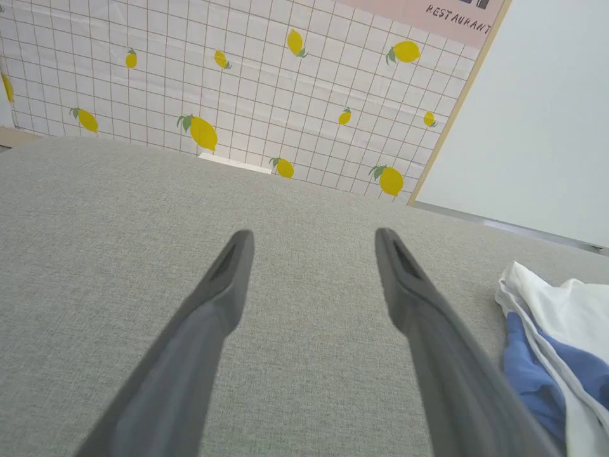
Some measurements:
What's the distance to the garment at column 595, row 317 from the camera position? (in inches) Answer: approximately 11.7 inches
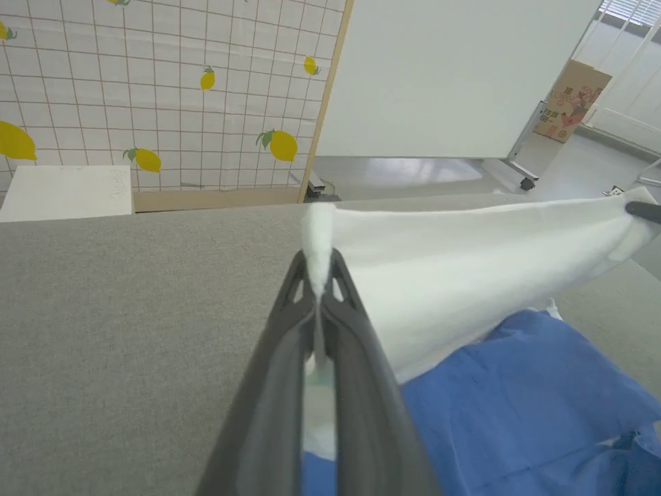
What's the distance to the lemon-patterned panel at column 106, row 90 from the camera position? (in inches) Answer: approximately 24.9 inches
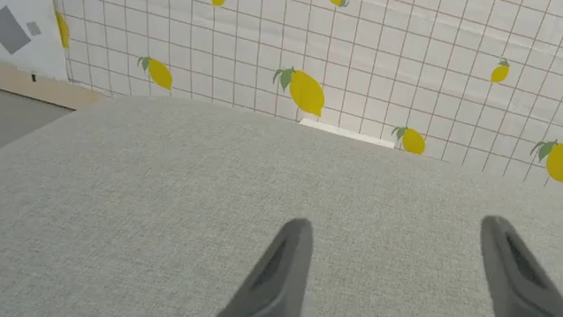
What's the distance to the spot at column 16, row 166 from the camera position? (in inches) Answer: approximately 15.1 inches
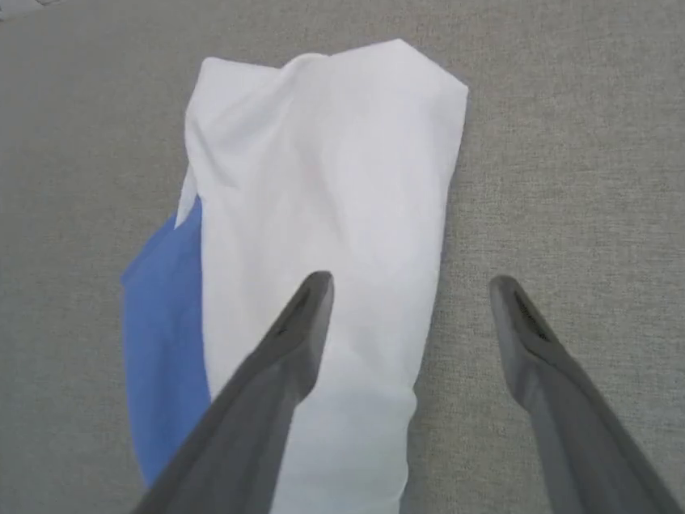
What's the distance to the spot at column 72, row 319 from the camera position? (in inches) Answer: approximately 11.0 inches
